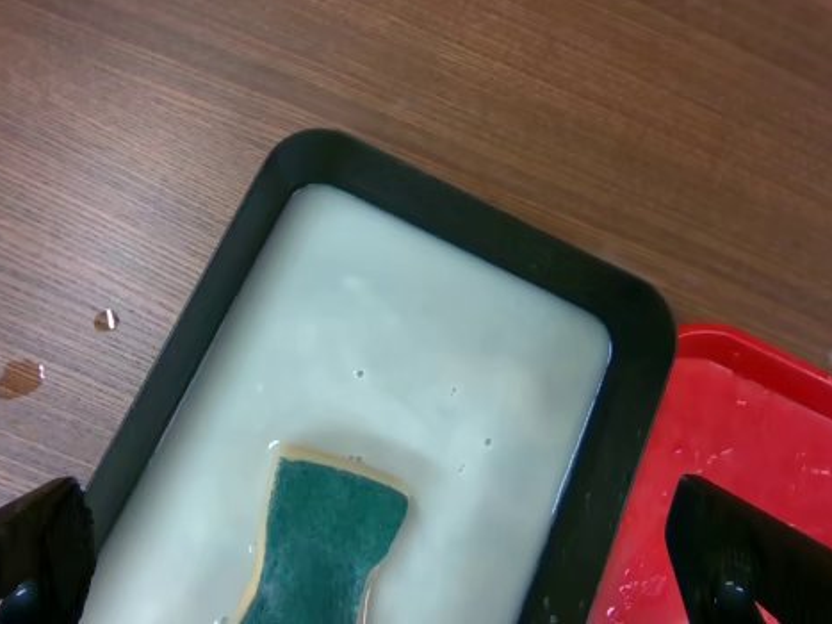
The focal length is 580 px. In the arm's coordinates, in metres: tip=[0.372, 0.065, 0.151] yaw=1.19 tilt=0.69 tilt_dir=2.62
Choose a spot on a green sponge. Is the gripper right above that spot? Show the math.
Green sponge: pixel (337, 505)
Going straight down, the gripper lands at: (333, 464)
Error right in the image ~ 0.002 m
Error up in the image ~ -0.016 m
Image right, in the arm's axes = (cos(yaw), sin(yaw)) = (cos(1.19), sin(1.19)) = (0.372, 0.928)
Image up, in the arm's axes = (-sin(yaw), cos(yaw)) = (-0.928, 0.372)
Move = error right * image right + error up * image up = 0.002 * (0.372, 0.928) + (-0.016) * (-0.928, 0.372) = (0.016, -0.004) m
New position = tip + move = (0.372, 0.065) + (0.016, -0.004) = (0.388, 0.061) m
Length of the move = sqrt(0.016**2 + (-0.004)**2) = 0.016 m
Lined up (within 0.02 m)? 0.016 < 0.02, so yes
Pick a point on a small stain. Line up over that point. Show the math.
Small stain: pixel (20, 380)
Going straight down, the gripper lands at: (333, 464)
Error right in the image ~ -0.133 m
Error up in the image ~ 0.034 m
Image right, in the arm's axes = (cos(yaw), sin(yaw)) = (cos(1.19), sin(1.19)) = (0.372, 0.928)
Image up, in the arm's axes = (-sin(yaw), cos(yaw)) = (-0.928, 0.372)
Move = error right * image right + error up * image up = -0.133 * (0.372, 0.928) + 0.034 * (-0.928, 0.372) = (-0.081, -0.111) m
New position = tip + move = (0.372, 0.065) + (-0.081, -0.111) = (0.291, -0.046) m
Length of the move = sqrt((-0.081)**2 + (-0.111)**2) = 0.137 m
Already lined up (within 0.02 m)? 0.137 >= 0.02, so no
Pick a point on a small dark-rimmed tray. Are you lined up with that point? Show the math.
Small dark-rimmed tray: pixel (318, 157)
Going straight down, the gripper lands at: (333, 464)
Error right in the image ~ -0.012 m
Error up in the image ~ 0.131 m
Image right, in the arm's axes = (cos(yaw), sin(yaw)) = (cos(1.19), sin(1.19)) = (0.372, 0.928)
Image up, in the arm's axes = (-sin(yaw), cos(yaw)) = (-0.928, 0.372)
Move = error right * image right + error up * image up = -0.012 * (0.372, 0.928) + 0.131 * (-0.928, 0.372) = (-0.126, 0.038) m
New position = tip + move = (0.372, 0.065) + (-0.126, 0.038) = (0.246, 0.103) m
Length of the move = sqrt((-0.126)**2 + 0.038**2) = 0.132 m
Lined up (within 0.02 m)? 0.132 >= 0.02, so no
